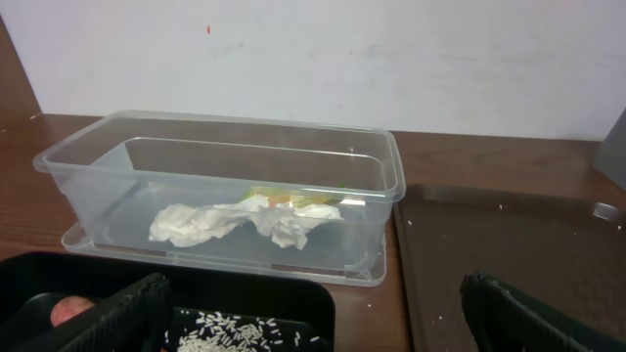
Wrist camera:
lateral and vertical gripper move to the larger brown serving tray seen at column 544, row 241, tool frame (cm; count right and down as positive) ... [26.2, 15.3]
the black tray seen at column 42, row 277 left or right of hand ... left
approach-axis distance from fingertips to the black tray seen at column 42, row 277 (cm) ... 13.3
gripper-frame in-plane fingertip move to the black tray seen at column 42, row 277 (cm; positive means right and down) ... [-23.4, 12.4]
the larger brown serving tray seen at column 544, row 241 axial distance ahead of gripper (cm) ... 22.1
